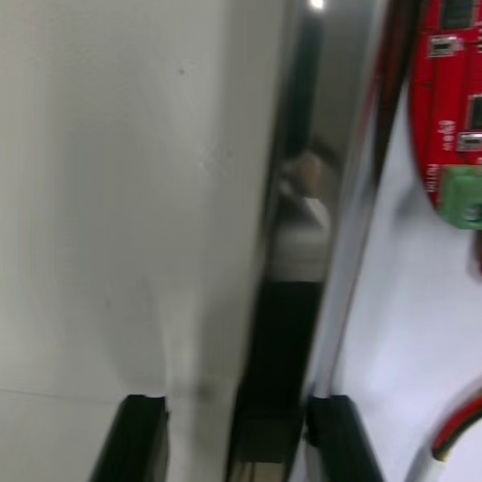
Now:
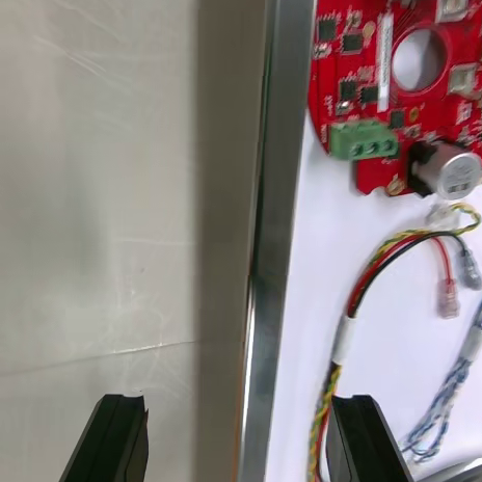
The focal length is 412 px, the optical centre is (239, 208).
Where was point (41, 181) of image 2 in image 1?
out of view
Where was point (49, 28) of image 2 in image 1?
out of view
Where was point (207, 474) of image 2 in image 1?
out of view
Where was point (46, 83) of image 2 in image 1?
out of view
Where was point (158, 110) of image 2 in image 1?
out of view
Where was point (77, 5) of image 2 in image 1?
out of view
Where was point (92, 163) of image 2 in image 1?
out of view
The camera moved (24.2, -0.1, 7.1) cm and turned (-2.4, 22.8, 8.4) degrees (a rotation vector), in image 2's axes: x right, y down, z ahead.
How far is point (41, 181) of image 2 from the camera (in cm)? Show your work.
In image 1: out of view, so can't triangulate
Depth by eye ≈ 10.7 cm
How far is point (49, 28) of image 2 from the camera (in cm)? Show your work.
In image 1: out of view, so can't triangulate
Depth by eye ≈ 9.5 cm
